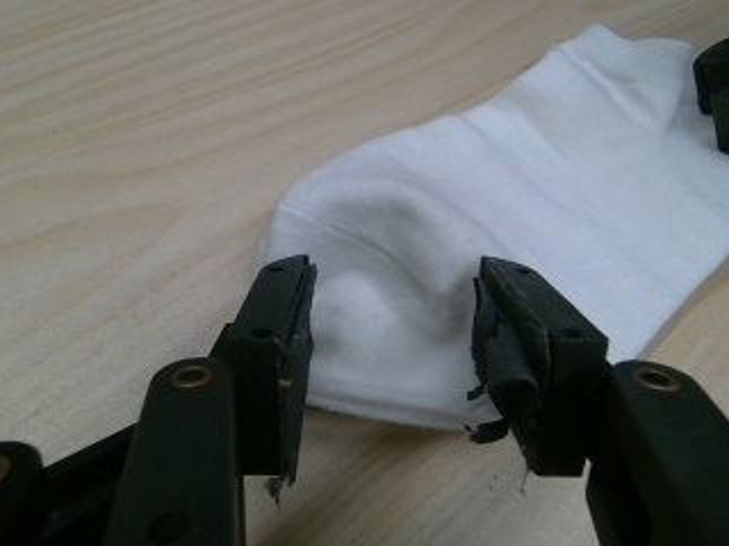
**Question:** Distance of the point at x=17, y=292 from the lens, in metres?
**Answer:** 0.108 m

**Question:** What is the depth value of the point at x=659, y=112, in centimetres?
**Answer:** 16.8 cm

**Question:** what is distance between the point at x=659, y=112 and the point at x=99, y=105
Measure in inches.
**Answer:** 7.0 in

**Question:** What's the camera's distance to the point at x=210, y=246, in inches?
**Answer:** 4.8 in

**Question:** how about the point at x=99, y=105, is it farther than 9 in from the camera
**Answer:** No

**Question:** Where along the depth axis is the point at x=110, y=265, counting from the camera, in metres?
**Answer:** 0.116 m

